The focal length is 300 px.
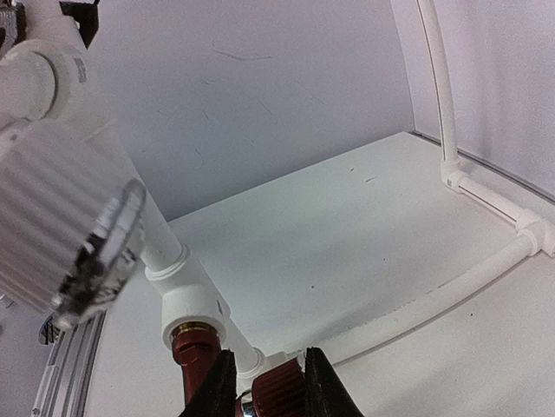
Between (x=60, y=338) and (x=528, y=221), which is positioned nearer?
(x=528, y=221)

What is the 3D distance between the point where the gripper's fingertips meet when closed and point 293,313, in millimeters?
252

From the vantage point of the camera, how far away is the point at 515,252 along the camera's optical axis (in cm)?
26.3

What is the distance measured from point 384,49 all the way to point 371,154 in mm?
256

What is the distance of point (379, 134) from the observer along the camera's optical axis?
680 mm

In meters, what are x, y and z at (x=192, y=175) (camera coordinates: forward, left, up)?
(0.642, 0.173, 0.075)

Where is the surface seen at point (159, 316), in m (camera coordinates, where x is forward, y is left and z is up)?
(0.395, 0.163, -0.156)

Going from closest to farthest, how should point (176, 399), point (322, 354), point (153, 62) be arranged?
point (322, 354)
point (176, 399)
point (153, 62)

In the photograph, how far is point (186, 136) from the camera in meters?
0.604

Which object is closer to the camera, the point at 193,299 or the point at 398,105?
the point at 193,299

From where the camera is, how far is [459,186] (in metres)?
0.401

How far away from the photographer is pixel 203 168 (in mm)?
640

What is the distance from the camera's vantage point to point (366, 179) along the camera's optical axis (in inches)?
21.34

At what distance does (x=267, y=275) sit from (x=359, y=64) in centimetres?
50.6

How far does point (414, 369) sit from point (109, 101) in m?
0.676

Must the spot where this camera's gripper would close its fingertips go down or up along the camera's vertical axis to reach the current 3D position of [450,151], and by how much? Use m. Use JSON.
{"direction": "up", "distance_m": 0.138}

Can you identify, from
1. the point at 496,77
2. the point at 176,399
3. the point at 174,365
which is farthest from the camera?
the point at 496,77

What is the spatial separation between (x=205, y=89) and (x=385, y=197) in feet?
1.339

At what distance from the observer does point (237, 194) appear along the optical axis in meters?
0.660

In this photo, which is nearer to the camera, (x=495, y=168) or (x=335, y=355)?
(x=335, y=355)

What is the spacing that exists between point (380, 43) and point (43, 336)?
3.031 feet

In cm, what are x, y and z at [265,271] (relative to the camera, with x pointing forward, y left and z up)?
(41.5, 0.8, -8.8)

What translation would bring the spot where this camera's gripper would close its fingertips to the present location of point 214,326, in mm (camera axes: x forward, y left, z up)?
(65, 34, -15)

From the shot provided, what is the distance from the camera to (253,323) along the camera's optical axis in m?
0.339

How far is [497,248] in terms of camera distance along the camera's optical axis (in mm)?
298

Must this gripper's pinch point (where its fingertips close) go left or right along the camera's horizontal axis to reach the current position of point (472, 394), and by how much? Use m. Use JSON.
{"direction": "right", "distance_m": 0.169}

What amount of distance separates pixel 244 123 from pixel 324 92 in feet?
0.626
